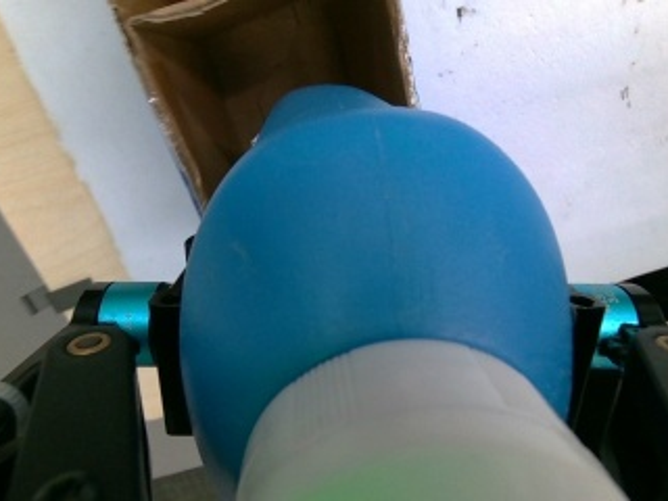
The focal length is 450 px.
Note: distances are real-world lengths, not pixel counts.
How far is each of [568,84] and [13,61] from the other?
0.408 metres

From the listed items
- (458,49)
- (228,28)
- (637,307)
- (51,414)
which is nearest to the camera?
(51,414)

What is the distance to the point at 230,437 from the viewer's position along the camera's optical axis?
0.227ft

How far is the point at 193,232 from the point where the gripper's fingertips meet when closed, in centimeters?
27.6

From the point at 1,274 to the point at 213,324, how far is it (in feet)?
4.070

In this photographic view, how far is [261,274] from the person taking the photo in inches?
2.78

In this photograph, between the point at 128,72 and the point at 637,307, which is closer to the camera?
the point at 637,307

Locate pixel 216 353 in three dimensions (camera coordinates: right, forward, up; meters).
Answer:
(-0.019, 0.072, -0.016)

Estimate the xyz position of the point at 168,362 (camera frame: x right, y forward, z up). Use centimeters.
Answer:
(-3.3, 8.8, -2.2)

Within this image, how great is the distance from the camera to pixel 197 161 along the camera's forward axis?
19.3cm

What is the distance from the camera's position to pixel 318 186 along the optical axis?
0.073 metres

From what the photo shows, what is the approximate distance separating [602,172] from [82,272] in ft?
1.432

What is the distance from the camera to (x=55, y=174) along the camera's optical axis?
0.343m

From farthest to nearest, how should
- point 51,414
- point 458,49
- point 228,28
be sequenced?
1. point 458,49
2. point 228,28
3. point 51,414

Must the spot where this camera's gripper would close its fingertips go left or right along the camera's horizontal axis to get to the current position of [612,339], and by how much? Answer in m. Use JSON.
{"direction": "right", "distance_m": 0.049}

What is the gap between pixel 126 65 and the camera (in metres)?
0.316

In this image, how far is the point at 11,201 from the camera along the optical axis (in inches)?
13.68

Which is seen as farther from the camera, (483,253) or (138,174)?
(138,174)

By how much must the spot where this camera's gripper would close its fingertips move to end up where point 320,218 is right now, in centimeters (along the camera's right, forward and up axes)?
(-0.7, -4.3, 1.3)

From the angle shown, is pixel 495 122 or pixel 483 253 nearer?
pixel 483 253

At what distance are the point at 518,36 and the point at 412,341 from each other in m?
0.339

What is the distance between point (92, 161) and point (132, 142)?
0.115 ft

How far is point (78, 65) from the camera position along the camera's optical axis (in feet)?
1.028

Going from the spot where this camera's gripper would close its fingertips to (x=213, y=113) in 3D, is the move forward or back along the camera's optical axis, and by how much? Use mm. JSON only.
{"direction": "forward", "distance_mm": 155}

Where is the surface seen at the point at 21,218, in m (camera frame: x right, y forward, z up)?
(-0.252, 0.353, 0.026)

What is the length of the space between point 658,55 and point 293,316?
0.404 metres

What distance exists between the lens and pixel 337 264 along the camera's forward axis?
0.068 metres
